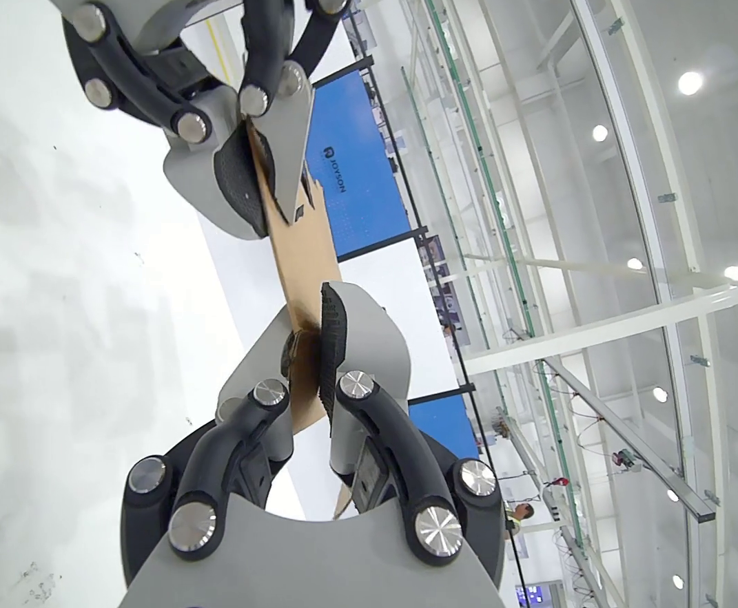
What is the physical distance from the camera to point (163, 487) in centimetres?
6.3

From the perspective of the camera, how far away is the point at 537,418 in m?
5.234

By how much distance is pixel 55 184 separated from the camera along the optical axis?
23.5 centimetres

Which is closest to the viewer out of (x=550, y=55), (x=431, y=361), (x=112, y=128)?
(x=112, y=128)

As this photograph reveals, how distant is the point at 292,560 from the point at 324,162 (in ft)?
9.850

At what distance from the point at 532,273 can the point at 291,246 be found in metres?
5.342

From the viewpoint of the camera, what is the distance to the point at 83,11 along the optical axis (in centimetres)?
6.7

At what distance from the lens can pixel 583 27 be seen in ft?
11.126

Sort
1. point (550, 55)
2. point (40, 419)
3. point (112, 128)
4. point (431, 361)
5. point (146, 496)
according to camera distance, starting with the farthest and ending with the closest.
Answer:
point (550, 55) → point (431, 361) → point (112, 128) → point (40, 419) → point (146, 496)

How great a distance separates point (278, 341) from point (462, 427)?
10.284ft

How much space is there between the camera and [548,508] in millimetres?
5199

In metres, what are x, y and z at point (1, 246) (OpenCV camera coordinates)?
(-0.248, -0.039, 0.186)

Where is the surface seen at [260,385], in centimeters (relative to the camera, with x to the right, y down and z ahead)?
(-3.0, 2.2, 8.5)

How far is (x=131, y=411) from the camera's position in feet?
0.827

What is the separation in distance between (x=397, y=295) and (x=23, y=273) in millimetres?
2788

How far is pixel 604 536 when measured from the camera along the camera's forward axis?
5412mm

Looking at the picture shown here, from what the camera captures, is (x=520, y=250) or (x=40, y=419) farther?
(x=520, y=250)

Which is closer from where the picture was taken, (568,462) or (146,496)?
(146,496)

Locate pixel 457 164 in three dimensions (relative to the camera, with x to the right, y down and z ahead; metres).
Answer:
(1.228, -1.995, 4.896)

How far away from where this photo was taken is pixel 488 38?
4397 mm

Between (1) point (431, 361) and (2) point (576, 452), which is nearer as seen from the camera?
(1) point (431, 361)

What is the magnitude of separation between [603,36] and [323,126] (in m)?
3.216
